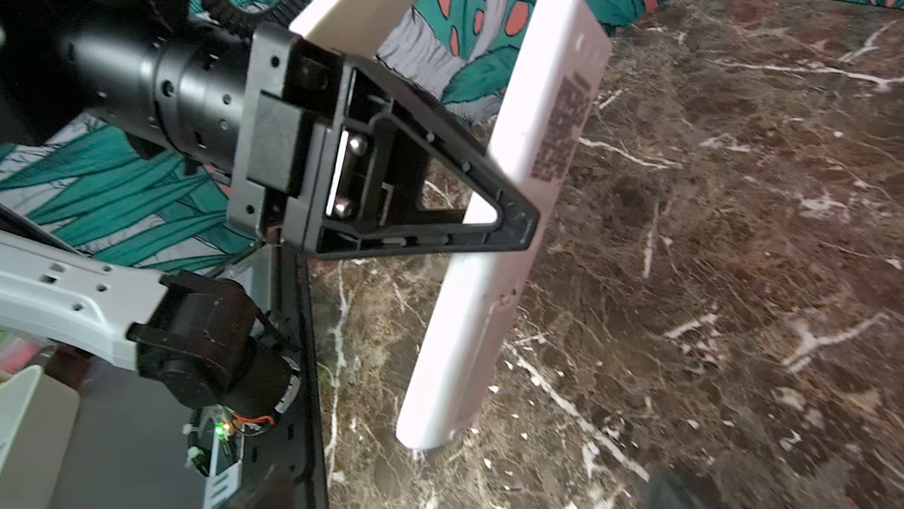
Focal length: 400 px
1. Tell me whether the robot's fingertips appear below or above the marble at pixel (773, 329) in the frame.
below
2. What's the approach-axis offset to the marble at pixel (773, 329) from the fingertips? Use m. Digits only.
0.165
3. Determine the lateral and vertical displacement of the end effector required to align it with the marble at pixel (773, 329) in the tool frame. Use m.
0.219 right, 0.075 down
